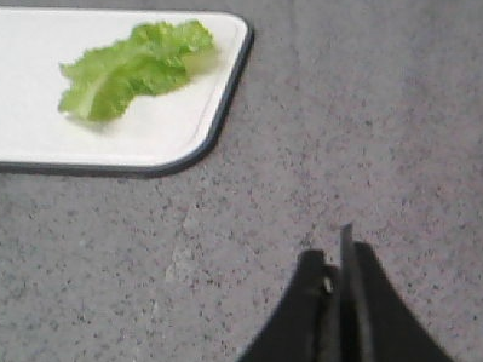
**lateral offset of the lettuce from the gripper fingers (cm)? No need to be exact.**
It comes to 15 cm to the left.

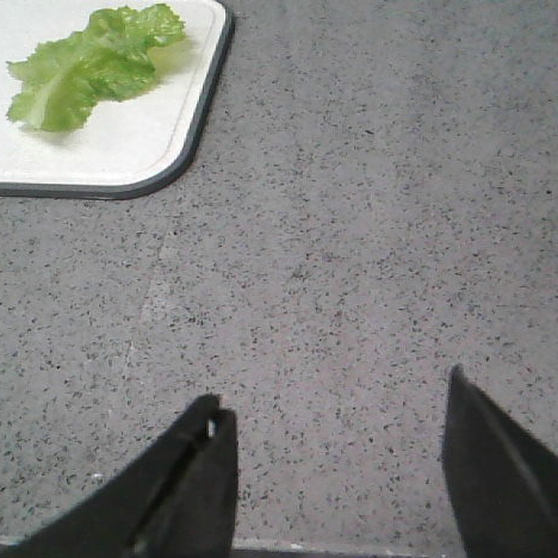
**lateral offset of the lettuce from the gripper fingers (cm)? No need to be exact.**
It comes to 17 cm to the left.

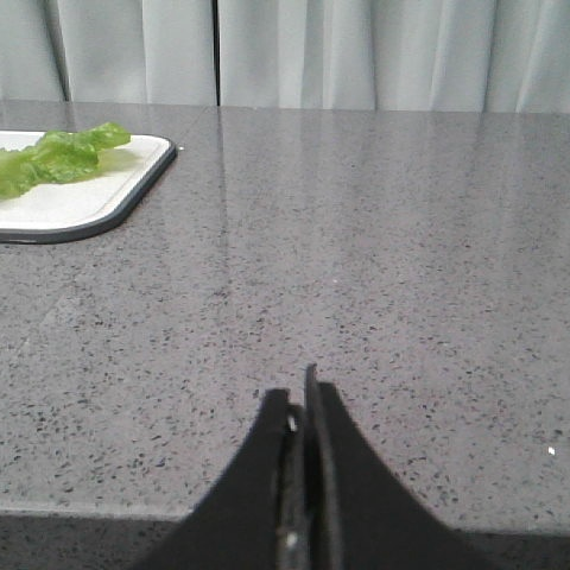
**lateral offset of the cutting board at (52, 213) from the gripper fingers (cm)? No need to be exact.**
It comes to 17 cm to the left.

